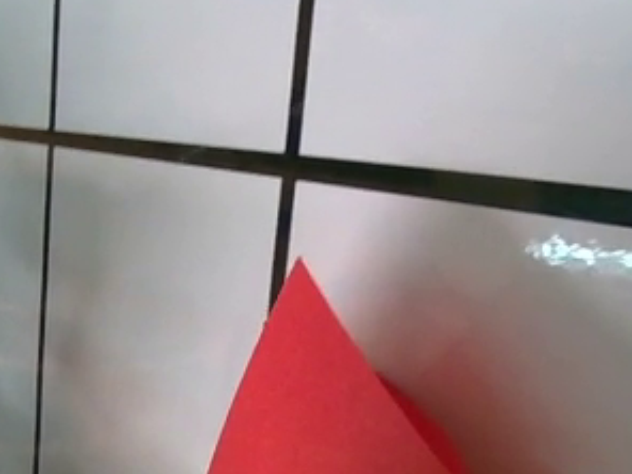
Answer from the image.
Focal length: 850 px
**Estimate, in the real 3D scene, the distance from the surface at (428, 355) to the surface at (255, 218).
A: 10.7 cm
B: 7.0 cm
C: 4.5 cm
D: 16.4 cm**
C

**How far off is the surface at (596, 393) from whoever took this picture?
A: 9.0 cm
B: 4.2 cm**
A

**From this vantage point, how far off is the surface at (618, 195)?
A: 15.7 cm
B: 9.0 cm
C: 47.1 cm
D: 27.2 cm**
B

